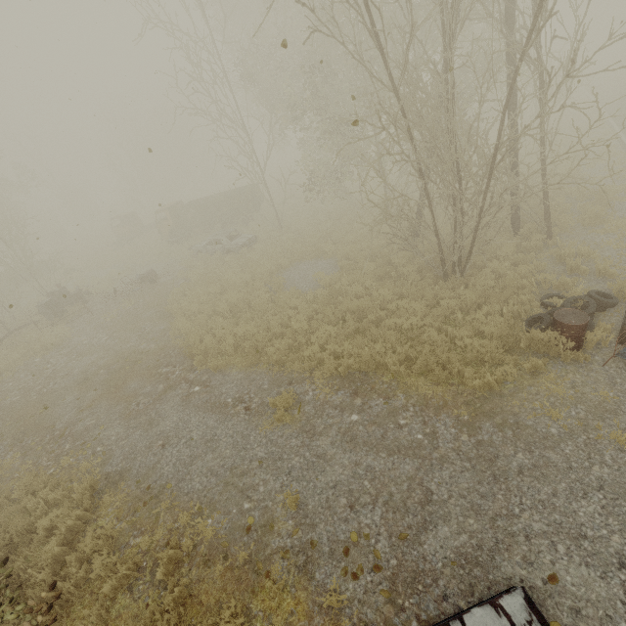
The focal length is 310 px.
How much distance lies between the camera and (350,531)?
17.1 ft

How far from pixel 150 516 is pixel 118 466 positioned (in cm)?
200

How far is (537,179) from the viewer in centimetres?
1525

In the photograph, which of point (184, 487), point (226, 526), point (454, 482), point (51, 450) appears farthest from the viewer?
point (51, 450)

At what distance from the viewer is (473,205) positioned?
838cm

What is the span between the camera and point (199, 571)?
209 inches

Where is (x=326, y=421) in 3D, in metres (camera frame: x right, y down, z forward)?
(0.30, 2.48, 7.20)

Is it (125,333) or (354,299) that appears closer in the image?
(354,299)

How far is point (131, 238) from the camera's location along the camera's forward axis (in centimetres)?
2920

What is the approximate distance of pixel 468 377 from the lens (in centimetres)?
699

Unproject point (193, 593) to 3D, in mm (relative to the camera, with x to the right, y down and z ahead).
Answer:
(-1941, 4540, 5070)

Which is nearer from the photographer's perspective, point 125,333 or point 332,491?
point 332,491

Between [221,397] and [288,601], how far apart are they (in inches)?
198

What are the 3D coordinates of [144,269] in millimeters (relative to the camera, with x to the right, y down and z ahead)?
(-11716, -3022, 21734)

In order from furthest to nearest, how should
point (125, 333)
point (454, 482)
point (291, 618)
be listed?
1. point (125, 333)
2. point (454, 482)
3. point (291, 618)

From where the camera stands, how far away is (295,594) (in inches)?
186

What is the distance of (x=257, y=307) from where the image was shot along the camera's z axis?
37.9ft

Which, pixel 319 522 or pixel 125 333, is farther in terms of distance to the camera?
pixel 125 333

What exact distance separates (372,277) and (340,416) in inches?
226

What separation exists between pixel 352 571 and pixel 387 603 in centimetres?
60

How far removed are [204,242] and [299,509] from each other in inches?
703

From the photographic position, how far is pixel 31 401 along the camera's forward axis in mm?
11211
